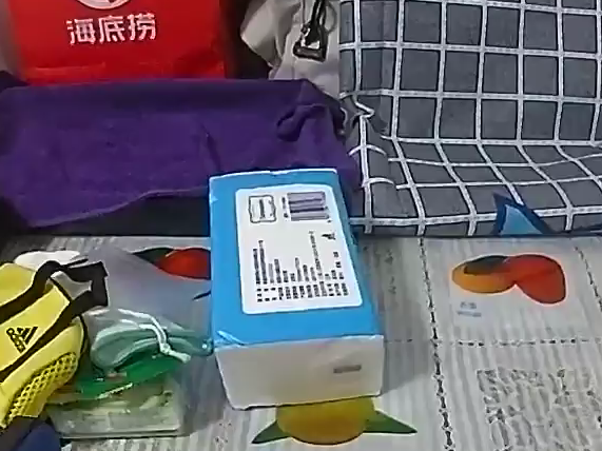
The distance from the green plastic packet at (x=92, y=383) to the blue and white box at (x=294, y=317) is 11.3 cm.
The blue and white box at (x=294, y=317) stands 5.9 cm high.
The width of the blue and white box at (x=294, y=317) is 8.7 cm.
